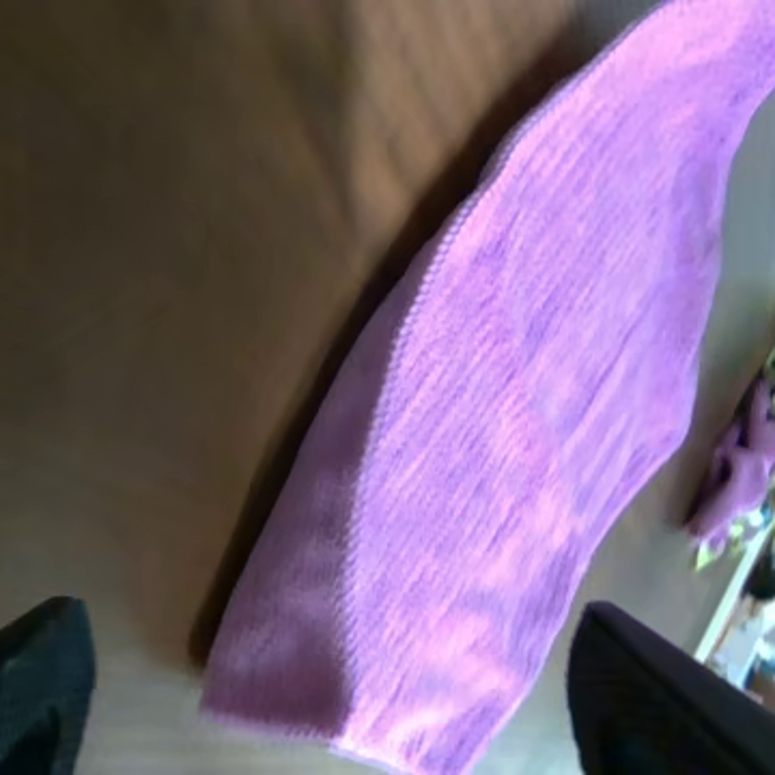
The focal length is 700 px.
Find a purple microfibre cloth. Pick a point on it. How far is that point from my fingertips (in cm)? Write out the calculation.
Where the fingertips would meet: at (317, 636), depth ≈ 9.5 cm
Purple microfibre cloth: at (756, 440), depth ≈ 59.3 cm
Forward = object depth − fingertip depth = 59.3 − 9.5 = 49.8 cm
Right of the fingertips ≈ 37.1 cm
Down from the fingertips ≈ 1.0 cm
Distance = √(forward² + right² + down²) = √(49.8² + 37.1² + 1.0²) = 62.1 cm
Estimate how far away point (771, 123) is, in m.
0.38
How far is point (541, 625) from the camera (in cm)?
35.8
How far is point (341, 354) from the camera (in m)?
0.18
